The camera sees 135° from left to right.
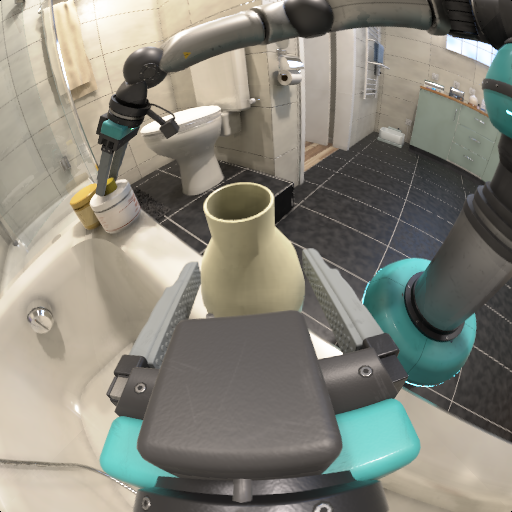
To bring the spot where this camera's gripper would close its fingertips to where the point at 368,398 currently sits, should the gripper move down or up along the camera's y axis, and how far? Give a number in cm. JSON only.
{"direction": "down", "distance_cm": 3.0}

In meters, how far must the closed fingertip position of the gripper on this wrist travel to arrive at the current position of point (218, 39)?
0.312

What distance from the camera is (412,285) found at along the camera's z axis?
41.9cm

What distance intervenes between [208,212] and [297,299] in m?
0.068

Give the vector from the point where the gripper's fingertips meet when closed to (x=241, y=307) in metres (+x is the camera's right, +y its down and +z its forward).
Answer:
(-0.003, 0.018, -0.065)

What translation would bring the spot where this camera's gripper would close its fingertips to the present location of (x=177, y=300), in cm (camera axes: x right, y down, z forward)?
(-4.1, 1.8, -5.2)

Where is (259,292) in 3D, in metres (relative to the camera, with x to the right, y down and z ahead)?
(0.002, 0.017, 0.100)

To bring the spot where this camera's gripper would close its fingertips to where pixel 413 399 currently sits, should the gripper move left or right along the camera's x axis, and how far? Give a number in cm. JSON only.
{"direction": "right", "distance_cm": 17.1}

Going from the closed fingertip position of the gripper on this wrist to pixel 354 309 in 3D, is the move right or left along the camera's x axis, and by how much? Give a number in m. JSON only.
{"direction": "right", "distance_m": 0.049}

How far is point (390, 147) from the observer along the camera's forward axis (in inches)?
80.10

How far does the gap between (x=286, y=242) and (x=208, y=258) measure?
4.0 cm

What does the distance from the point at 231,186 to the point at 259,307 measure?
59 mm

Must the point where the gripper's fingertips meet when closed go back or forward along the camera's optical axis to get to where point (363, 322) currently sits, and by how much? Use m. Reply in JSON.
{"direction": "back", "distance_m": 0.086}

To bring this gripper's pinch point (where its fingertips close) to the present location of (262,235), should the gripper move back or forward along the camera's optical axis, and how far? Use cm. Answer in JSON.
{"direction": "back", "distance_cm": 7.9}

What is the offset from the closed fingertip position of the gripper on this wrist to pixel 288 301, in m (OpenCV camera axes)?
(0.021, 0.017, -0.057)

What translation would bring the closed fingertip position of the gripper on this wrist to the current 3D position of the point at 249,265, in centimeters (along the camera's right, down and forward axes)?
(0.1, -0.3, -7.3)

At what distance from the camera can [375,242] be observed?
106.0 cm

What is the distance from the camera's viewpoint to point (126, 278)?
0.457 metres

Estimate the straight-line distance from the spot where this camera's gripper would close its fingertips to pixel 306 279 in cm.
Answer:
82.1

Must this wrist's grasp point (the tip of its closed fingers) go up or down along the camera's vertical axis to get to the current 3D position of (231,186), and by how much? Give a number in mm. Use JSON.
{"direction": "up", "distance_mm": 40}
